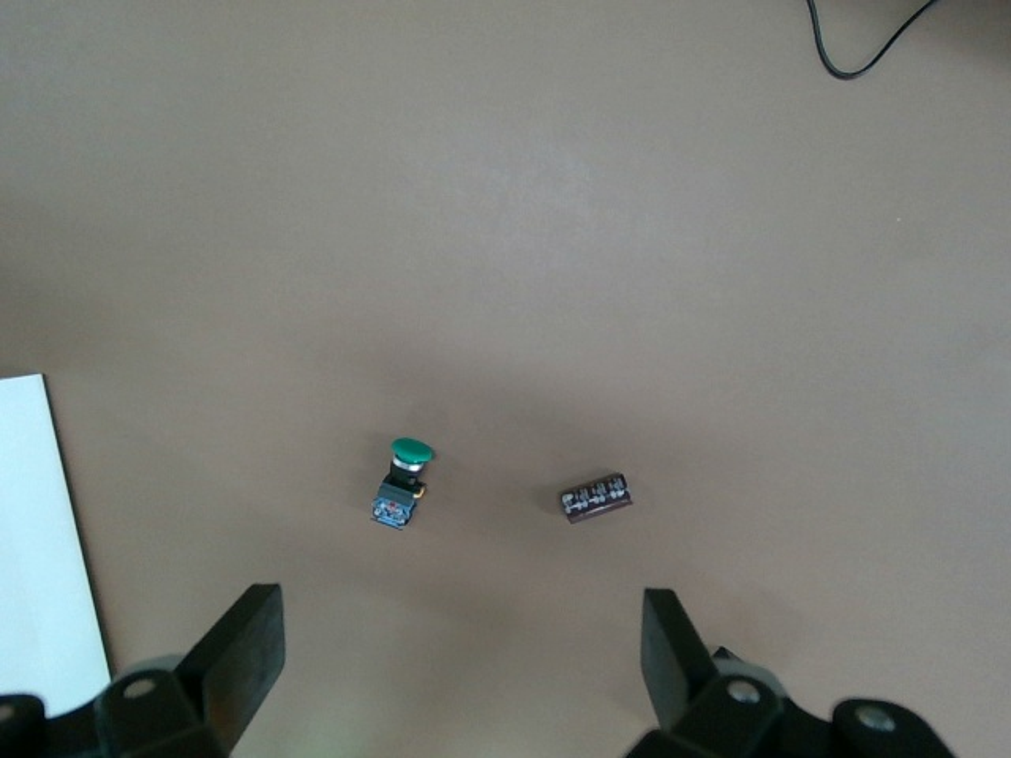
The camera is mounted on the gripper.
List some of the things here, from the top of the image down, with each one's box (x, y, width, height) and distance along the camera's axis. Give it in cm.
- white board: [0, 376, 109, 339]; 56.6 cm
- green push button switch: [392, 437, 42, 29]; 55.8 cm

